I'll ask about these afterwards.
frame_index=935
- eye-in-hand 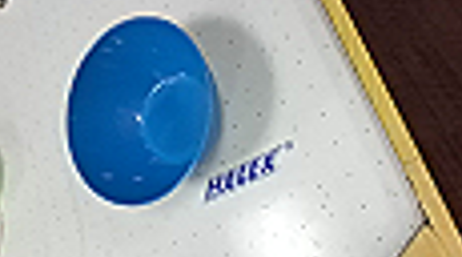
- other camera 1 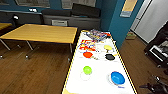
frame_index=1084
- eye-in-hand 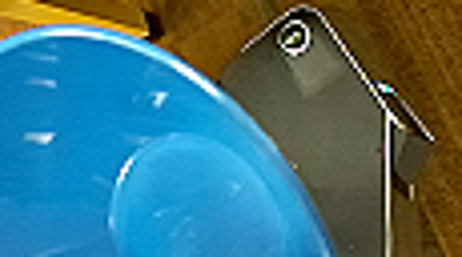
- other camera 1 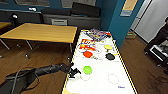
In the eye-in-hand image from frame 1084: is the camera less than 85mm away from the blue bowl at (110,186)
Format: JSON {"answer": false}
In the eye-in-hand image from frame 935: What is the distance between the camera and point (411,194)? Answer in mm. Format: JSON {"answer_mm": 253}
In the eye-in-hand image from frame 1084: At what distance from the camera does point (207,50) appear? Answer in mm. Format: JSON {"answer_mm": 1042}
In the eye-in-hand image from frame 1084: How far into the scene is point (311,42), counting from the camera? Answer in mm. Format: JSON {"answer_mm": 582}
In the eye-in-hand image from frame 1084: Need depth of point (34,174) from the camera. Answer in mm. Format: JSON {"answer_mm": 183}
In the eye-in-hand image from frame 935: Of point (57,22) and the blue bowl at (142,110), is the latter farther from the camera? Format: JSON {"answer": false}
